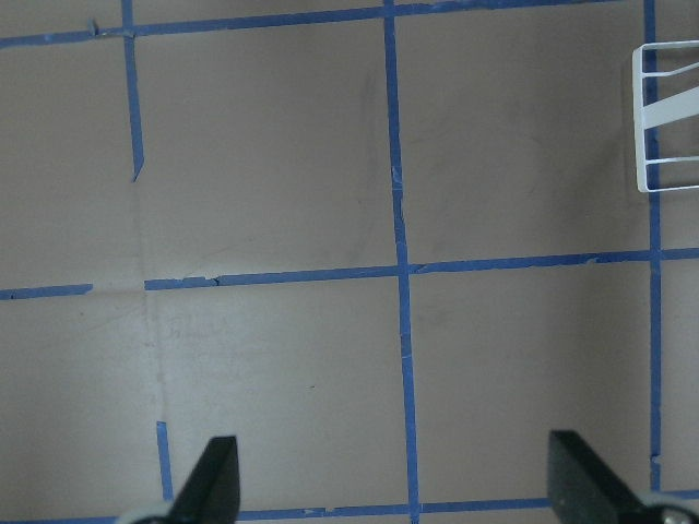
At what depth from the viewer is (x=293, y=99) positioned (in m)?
0.475

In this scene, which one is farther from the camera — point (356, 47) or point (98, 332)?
point (98, 332)

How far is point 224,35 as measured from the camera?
47.1 centimetres

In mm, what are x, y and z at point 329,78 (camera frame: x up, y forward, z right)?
(171, 472, -21)

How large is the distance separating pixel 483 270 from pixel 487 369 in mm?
97

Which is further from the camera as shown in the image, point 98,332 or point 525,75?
point 98,332

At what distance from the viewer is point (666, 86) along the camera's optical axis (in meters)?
0.462

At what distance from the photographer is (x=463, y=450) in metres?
0.499

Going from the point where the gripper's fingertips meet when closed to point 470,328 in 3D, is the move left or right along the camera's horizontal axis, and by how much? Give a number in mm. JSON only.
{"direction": "right", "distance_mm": 102}

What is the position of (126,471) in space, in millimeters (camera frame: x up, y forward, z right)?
(-211, 511, -227)

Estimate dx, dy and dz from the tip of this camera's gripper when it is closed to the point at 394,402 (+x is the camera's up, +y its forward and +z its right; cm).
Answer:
(-7.9, 33.6, 3.0)

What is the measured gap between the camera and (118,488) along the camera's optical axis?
51.3 centimetres

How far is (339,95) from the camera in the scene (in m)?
0.473

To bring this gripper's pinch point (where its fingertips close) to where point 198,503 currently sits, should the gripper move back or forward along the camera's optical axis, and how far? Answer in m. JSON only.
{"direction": "back", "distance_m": 0.049}

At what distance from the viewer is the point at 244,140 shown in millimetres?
479

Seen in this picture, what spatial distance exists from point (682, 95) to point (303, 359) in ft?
1.291

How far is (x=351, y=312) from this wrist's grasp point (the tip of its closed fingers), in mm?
331

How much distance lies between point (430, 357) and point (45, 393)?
15.17 inches

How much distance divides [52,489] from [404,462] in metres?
0.359

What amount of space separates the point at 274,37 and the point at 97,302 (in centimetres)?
30.6

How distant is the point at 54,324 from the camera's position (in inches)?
19.68

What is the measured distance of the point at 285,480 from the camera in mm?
507

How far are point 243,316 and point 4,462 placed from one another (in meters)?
0.292

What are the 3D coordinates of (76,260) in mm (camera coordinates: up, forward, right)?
(2, 494, -267)
